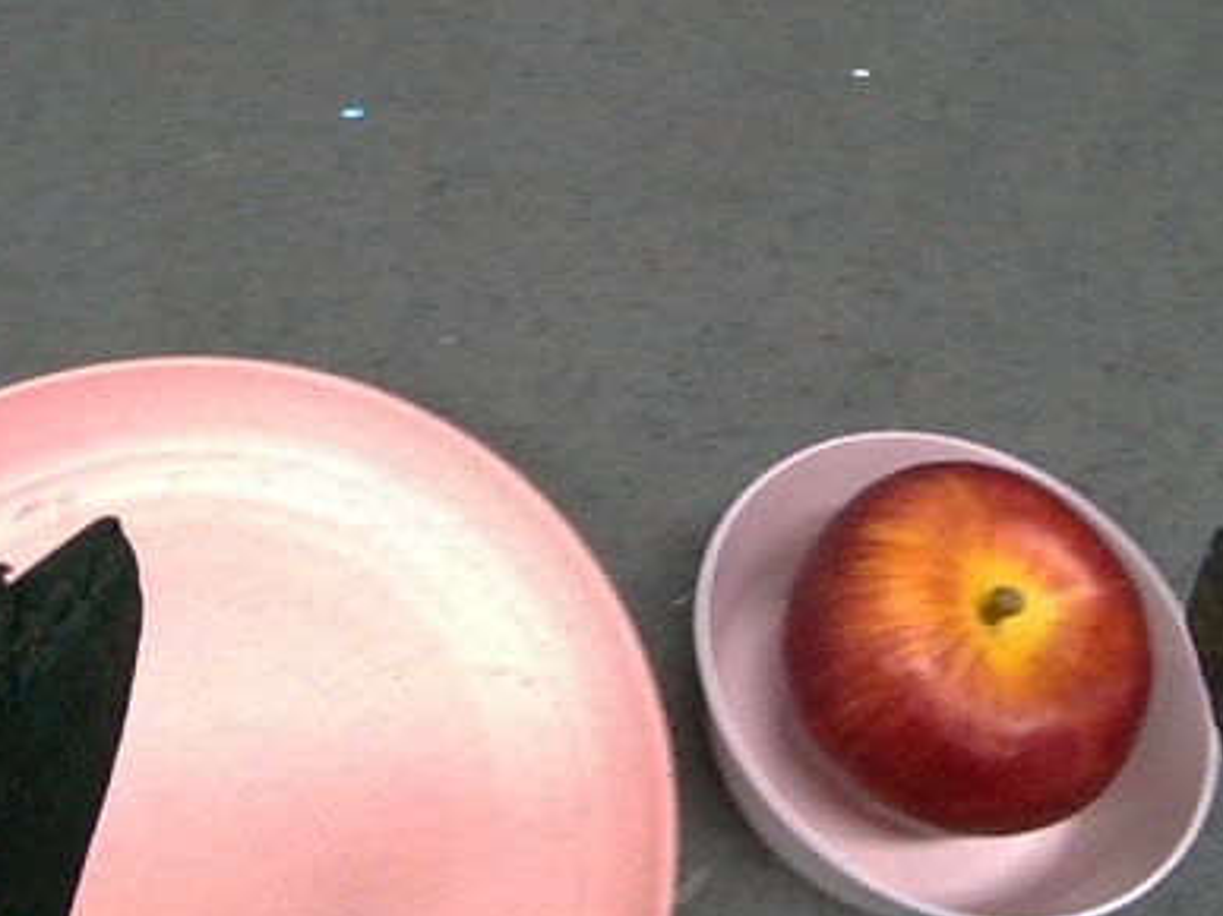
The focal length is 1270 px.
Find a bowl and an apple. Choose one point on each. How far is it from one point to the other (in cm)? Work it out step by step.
Bowl: pixel (1069, 873), depth ~ 28.1 cm
Apple: pixel (965, 636), depth ~ 26.3 cm
Offset across the image ~ 6.5 cm
Depth offset = 28.1 - 26.3 = 1.8 cm
Total distance = sqrt(offset across the image**2 + depth offset**2) = sqrt(6.5**2 + 1.8**2) = 6.7 cm
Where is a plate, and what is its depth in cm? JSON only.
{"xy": [383, 851], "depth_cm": 28.1}
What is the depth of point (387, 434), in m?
0.333
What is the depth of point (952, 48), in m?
0.541
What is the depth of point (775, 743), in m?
0.297
